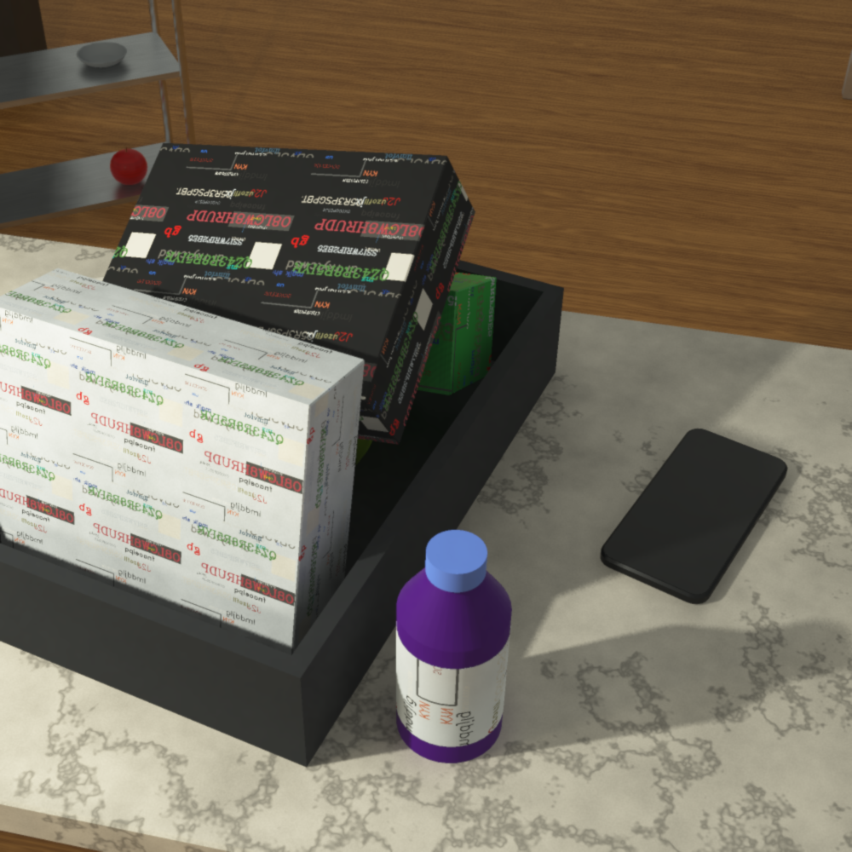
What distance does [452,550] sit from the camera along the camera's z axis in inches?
25.42

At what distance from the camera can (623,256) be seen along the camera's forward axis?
2341 millimetres

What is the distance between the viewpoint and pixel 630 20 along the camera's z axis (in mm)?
3117

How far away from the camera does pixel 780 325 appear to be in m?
2.191

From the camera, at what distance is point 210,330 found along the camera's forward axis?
71.6 centimetres

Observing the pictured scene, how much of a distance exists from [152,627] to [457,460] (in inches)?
8.48

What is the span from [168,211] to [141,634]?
0.950 feet

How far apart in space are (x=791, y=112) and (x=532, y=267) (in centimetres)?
83.7

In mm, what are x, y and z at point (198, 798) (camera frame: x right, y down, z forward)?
(-119, 195, 690)

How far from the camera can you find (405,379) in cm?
77.7

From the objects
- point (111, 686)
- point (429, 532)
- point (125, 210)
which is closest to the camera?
point (111, 686)

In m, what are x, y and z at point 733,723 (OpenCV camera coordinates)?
(0.171, 0.165, 0.732)

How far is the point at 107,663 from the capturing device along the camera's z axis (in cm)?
73.0

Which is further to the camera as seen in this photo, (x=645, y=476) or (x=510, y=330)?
(x=510, y=330)

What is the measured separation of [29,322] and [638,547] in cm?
38.7

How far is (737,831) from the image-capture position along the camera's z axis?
2.232 ft

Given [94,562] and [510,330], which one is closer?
[94,562]
